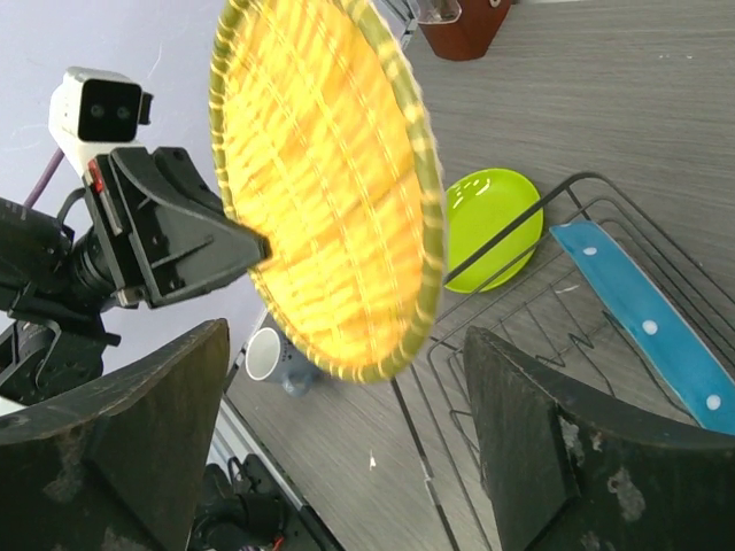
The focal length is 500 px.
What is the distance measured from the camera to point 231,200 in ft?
0.927

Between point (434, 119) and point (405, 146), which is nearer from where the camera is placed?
point (405, 146)

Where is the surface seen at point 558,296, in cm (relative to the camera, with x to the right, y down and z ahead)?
(18.9, 2.1, 49.8)

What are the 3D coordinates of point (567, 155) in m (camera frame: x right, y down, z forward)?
(0.217, -0.130, 0.544)

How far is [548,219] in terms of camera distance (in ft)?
1.753

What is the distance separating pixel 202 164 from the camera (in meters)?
0.740

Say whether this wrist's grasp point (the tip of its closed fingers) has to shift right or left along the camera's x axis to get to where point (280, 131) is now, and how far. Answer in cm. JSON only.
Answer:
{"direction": "left", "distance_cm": 3.4}

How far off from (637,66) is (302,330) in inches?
18.98

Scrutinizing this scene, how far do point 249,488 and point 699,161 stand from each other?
656 millimetres

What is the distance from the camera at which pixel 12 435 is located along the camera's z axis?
6.3cm

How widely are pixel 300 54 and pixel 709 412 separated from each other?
26.0cm

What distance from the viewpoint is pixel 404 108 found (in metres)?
0.147

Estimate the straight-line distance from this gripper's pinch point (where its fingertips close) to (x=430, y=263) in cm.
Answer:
3.7

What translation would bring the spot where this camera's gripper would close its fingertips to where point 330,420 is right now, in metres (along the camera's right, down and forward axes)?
(-0.042, 0.172, 0.497)

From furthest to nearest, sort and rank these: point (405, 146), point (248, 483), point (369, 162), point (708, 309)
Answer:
point (248, 483)
point (708, 309)
point (369, 162)
point (405, 146)

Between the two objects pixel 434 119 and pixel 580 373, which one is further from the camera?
pixel 434 119

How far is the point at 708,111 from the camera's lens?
0.464 metres

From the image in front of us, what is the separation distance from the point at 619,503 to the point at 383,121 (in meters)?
0.138

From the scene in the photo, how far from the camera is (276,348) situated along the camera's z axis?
64.3 centimetres

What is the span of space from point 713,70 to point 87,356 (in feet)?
1.980

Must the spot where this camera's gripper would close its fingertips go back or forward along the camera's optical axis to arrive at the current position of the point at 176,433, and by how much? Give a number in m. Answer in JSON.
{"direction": "back", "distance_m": 0.044}

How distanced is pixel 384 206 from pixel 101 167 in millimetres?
205

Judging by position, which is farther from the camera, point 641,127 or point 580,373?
point 641,127

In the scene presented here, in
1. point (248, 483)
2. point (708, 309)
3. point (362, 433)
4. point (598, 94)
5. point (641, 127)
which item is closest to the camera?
point (708, 309)

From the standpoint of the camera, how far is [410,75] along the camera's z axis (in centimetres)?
14.5

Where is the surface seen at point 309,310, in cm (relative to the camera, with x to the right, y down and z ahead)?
(-3.0, 1.8, 25.2)

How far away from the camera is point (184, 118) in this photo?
0.700 meters
